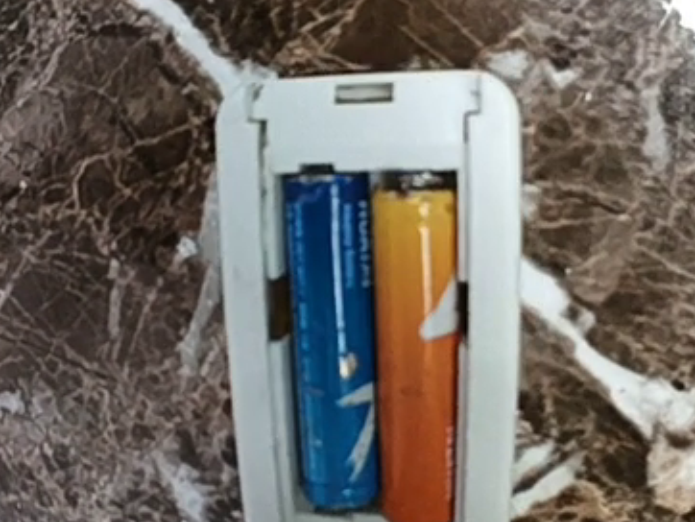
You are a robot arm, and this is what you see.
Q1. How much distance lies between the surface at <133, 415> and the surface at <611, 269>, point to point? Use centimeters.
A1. about 8.5 cm

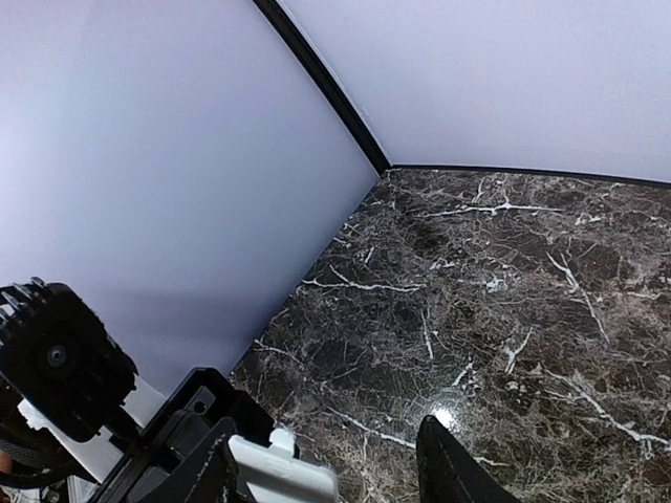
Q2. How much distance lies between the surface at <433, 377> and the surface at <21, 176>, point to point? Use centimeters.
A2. about 71.4 cm

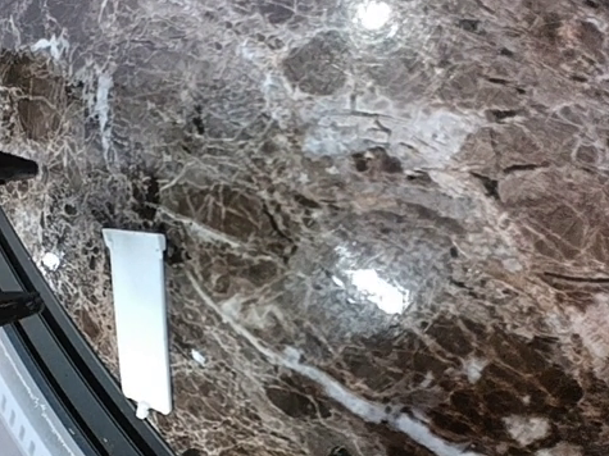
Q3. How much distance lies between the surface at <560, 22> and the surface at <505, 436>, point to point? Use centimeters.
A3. about 9.0 cm

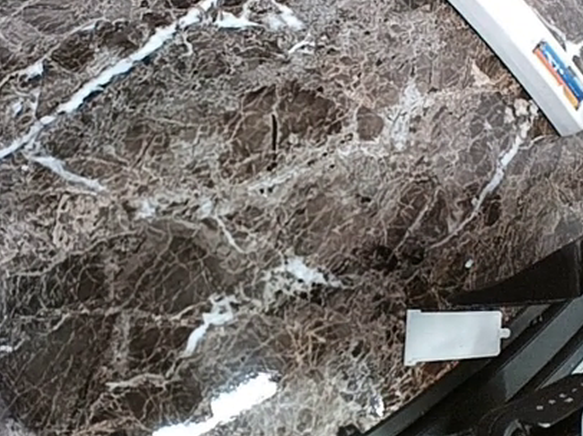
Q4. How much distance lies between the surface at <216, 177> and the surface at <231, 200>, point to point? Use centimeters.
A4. about 1.2 cm

